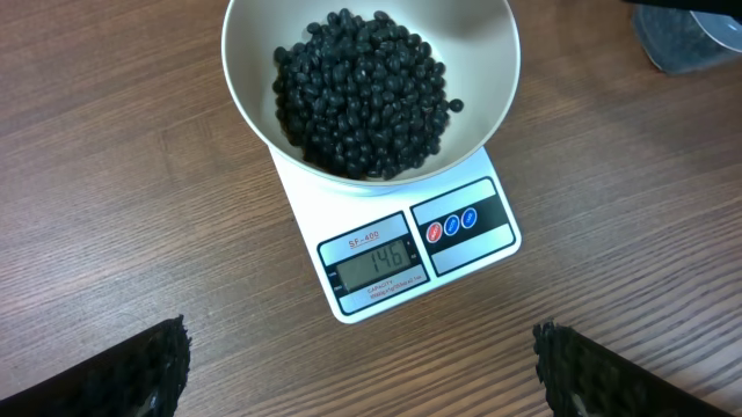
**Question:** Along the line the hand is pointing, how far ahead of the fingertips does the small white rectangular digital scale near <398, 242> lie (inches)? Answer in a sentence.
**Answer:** The gripper's remaining advance to be level with the small white rectangular digital scale near <398, 242> is 6.5 inches.

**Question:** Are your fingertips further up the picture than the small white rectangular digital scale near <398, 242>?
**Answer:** No.

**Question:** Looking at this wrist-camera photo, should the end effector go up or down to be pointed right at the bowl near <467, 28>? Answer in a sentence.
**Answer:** Judging by the wrist camera, the tool tip reaches alignment with the bowl near <467, 28> by moving up.

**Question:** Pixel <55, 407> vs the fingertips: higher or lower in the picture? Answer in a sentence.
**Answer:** Pixel <55, 407> is lower in the picture.

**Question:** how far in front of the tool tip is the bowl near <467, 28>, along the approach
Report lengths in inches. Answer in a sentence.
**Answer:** The gripper's remaining advance to be level with the bowl near <467, 28> is 8.2 inches.

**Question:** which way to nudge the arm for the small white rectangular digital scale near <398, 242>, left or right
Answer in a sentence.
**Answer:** The small white rectangular digital scale near <398, 242> lies to the gripper's right.

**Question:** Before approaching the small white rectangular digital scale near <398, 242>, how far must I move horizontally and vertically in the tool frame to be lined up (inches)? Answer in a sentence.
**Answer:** To center the small white rectangular digital scale near <398, 242> on the tool axis, the gripper moves 0.8 inches right and 2.8 inches down.

